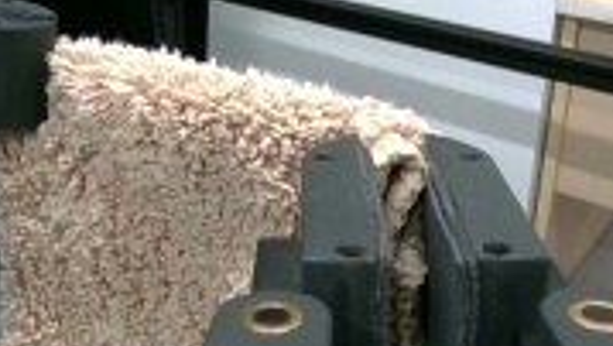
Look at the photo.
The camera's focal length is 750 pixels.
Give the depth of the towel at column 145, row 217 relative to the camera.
The towel at column 145, row 217 sits 16.8 centimeters from the camera.
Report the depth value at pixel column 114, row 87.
The z-distance from the camera to pixel column 114, row 87 is 16.0 centimeters.
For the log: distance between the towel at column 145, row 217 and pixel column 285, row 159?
distance from the towel at column 145, row 217 to pixel column 285, row 159 is roughly 4.6 centimeters
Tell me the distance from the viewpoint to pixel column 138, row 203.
From the viewpoint of this photo, pixel column 138, row 203 is 16.7 centimeters away.
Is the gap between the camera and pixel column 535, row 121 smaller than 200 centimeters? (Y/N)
Y
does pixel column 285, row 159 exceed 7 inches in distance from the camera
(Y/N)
N
